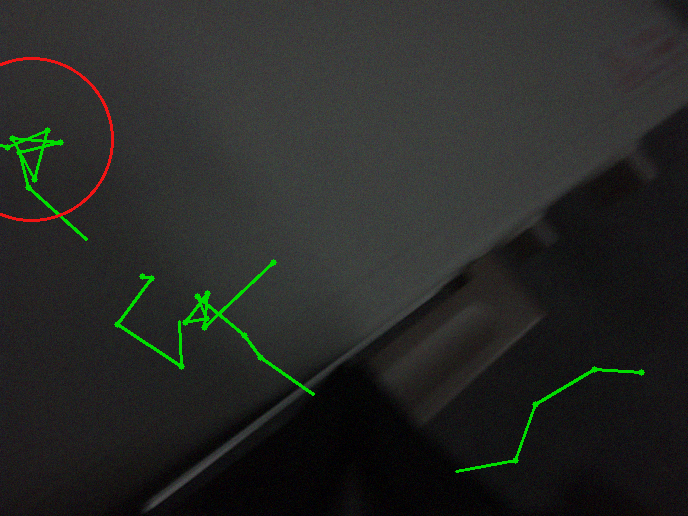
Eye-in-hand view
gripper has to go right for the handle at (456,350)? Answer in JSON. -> {"result": true}
